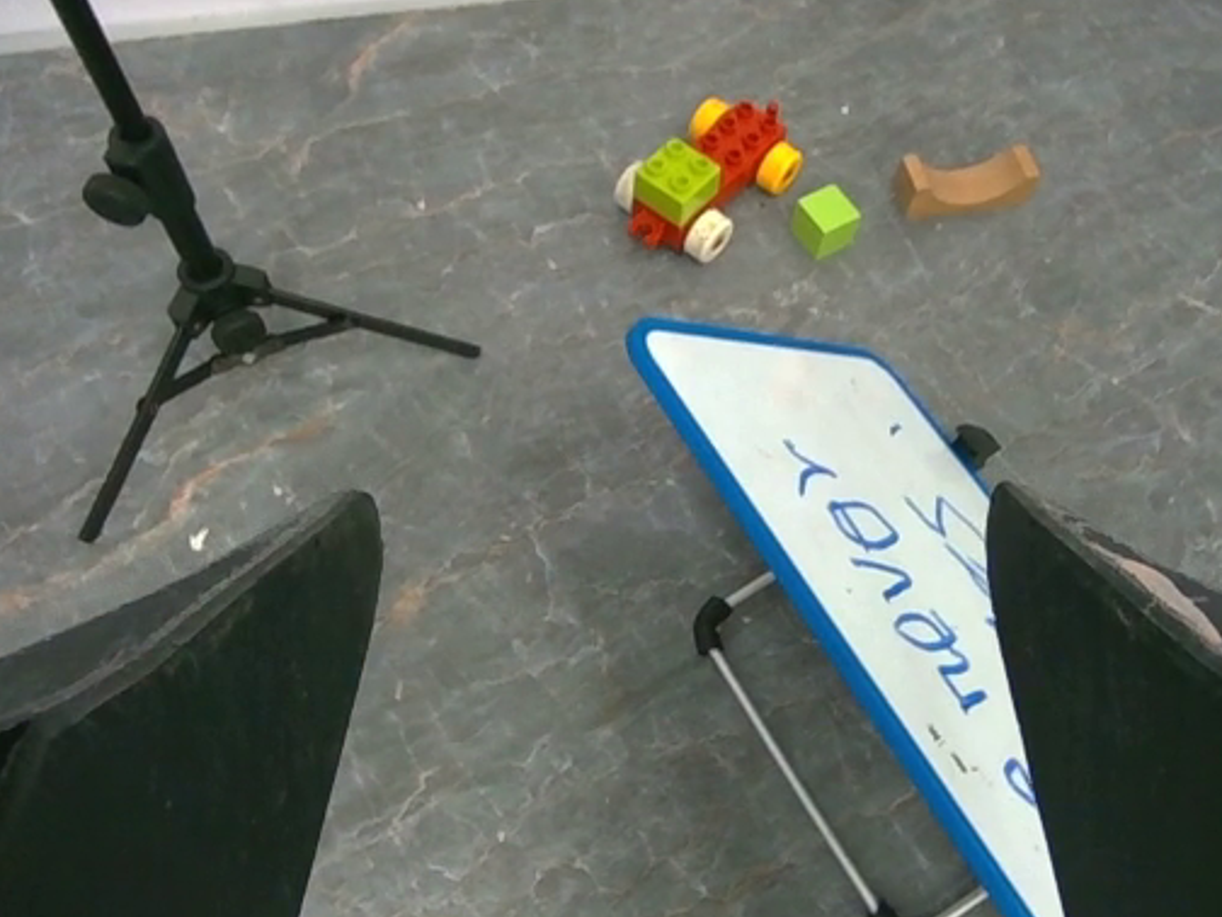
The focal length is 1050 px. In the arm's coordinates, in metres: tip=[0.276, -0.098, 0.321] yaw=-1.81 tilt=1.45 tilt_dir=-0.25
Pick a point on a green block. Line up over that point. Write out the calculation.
Green block: at (823, 219)
Spot straight below the gripper: (621, 848)
Error right in the picture ≈ 0.096 m
Error up in the picture ≈ 0.298 m
Picture right, in the arm's axes = (cos(yaw), sin(yaw)) = (cos(-1.81), sin(-1.81)) = (-0.237, -0.972)
Picture up, in the arm's axes = (-sin(yaw), cos(yaw)) = (0.972, -0.237)
Move = error right × picture right + error up × picture up = 0.096 × (-0.237, -0.972) + 0.298 × (0.972, -0.237) = (0.267, -0.164) m
New position = tip + move = (0.276, -0.098) + (0.267, -0.164) = (0.543, -0.262) m
Length of the move = √(0.267² + (-0.164)²) = 0.313 m
Lined up already (within 0.02 m)? 0.313 ≥ 0.02, so no
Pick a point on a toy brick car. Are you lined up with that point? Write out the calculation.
Toy brick car: at (672, 192)
Spot straight below the gripper: (621, 848)
Error right in the picture ≈ 0.016 m
Error up in the picture ≈ 0.292 m
Picture right, in the arm's axes = (cos(yaw), sin(yaw)) = (cos(-1.81), sin(-1.81)) = (-0.237, -0.972)
Picture up, in the arm's axes = (-sin(yaw), cos(yaw)) = (0.972, -0.237)
Move = error right × picture right + error up × picture up = 0.016 × (-0.237, -0.972) + 0.292 × (0.972, -0.237) = (0.280, -0.085) m
New position = tip + move = (0.276, -0.098) + (0.280, -0.085) = (0.556, -0.183) m
Length of the move = √(0.280² + (-0.085)²) = 0.293 m
Lined up (within 0.02 m)? 0.293 ≥ 0.02, so no
